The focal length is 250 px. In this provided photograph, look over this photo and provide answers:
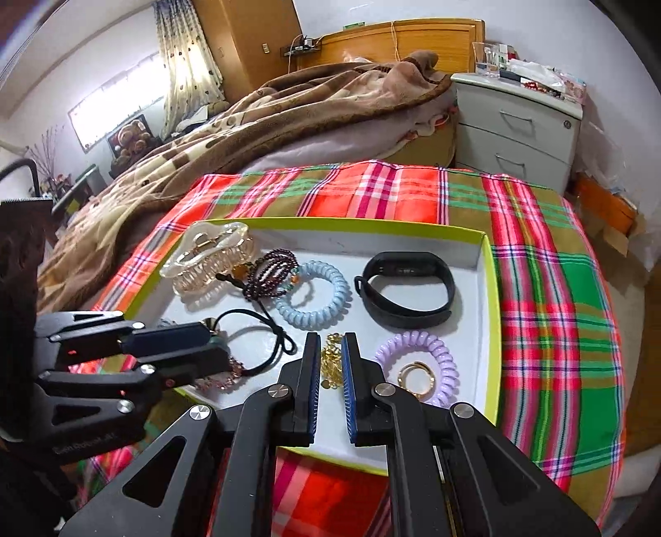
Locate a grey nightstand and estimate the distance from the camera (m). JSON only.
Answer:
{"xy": [521, 128], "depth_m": 0.455}

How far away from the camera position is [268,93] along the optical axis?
1.05 metres

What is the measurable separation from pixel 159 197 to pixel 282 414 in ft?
1.92

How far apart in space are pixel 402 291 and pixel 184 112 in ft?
8.70

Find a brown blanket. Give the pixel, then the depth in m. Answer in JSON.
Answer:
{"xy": [289, 112], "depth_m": 0.512}

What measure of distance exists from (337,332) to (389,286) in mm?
49

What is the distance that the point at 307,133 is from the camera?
19.18 inches

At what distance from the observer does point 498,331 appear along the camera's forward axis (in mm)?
106

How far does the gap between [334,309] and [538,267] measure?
0.551 ft

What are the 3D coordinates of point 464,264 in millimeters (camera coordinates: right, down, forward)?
(100, -10, 169)

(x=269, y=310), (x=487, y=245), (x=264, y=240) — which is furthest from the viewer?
(x=264, y=240)

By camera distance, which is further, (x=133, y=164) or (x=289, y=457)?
(x=133, y=164)

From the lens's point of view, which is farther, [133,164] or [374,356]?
[133,164]

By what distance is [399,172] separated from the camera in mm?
266

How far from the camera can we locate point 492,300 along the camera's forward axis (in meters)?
0.12

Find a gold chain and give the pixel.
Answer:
[333, 359]

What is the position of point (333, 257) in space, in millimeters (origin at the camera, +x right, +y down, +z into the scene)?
(4, -17, 208)

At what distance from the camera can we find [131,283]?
0.864 feet

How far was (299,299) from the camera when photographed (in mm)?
187

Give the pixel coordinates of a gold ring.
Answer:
[417,368]

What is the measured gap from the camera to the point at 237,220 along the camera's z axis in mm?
227
